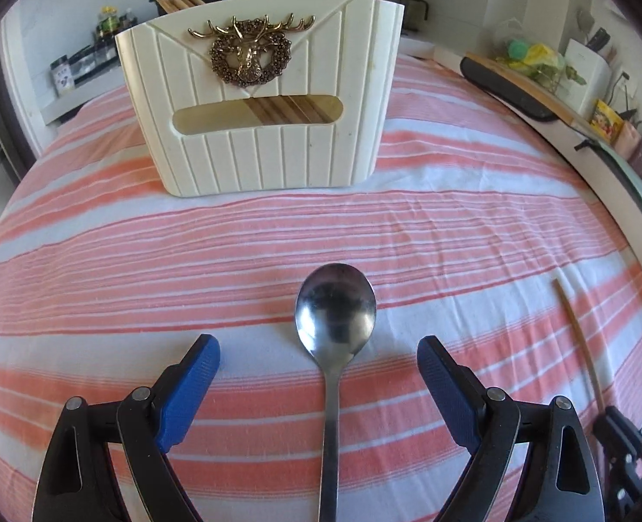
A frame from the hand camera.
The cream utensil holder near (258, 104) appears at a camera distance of 122 millimetres.
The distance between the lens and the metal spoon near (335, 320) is 106 millimetres.
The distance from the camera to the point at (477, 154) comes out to 222 millimetres.
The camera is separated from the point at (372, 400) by 103 millimetres.
